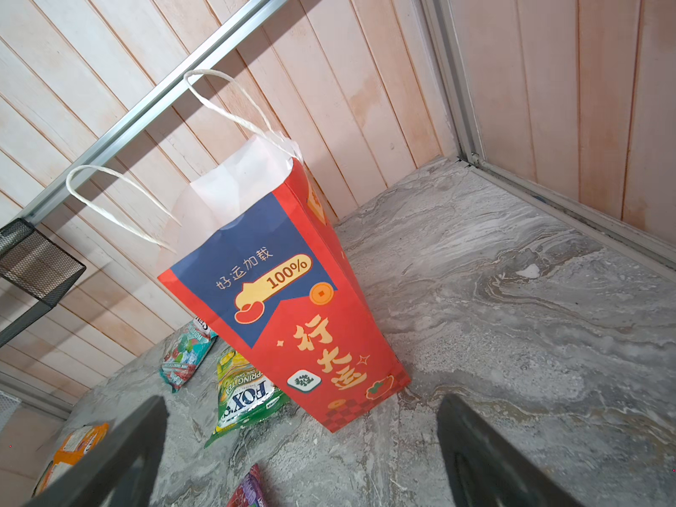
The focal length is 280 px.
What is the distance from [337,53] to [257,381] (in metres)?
0.51

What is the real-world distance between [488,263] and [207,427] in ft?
1.55

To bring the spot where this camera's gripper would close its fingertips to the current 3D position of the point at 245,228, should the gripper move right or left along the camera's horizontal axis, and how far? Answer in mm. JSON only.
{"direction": "left", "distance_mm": 51}

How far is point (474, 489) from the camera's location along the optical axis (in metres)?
0.09

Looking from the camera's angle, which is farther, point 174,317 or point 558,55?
point 174,317

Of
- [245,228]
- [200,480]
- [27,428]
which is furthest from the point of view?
[27,428]

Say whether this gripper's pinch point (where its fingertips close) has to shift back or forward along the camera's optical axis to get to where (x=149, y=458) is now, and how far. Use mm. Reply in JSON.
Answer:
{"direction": "back", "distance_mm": 26}

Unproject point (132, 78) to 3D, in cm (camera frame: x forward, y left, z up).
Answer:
(41.5, 33.5, 26.7)

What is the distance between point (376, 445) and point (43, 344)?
0.82 meters

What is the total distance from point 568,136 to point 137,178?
0.68 m

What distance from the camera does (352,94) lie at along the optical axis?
0.51 meters

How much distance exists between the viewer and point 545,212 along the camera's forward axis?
406 millimetres

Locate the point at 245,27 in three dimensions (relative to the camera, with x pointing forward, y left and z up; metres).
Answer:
(0.385, 0.134, 0.303)

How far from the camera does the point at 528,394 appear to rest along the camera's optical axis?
288mm

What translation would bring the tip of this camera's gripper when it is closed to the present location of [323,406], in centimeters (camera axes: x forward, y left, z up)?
(21.1, 0.4, -10.4)

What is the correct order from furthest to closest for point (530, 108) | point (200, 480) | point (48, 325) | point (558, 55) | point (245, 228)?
1. point (48, 325)
2. point (530, 108)
3. point (200, 480)
4. point (558, 55)
5. point (245, 228)

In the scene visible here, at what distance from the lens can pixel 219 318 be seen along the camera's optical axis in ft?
0.70

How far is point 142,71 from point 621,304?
0.67 m

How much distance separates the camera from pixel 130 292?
1.973 feet

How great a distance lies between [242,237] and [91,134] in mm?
476

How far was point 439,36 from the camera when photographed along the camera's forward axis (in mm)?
467

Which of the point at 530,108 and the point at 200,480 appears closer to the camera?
the point at 200,480

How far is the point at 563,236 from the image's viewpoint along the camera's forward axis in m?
0.37

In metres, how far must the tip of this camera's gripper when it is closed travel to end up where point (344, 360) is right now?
0.19

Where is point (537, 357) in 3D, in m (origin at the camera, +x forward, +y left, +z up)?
(0.303, -0.189, -0.094)

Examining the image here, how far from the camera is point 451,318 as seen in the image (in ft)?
1.21

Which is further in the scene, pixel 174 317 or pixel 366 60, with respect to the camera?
pixel 174 317
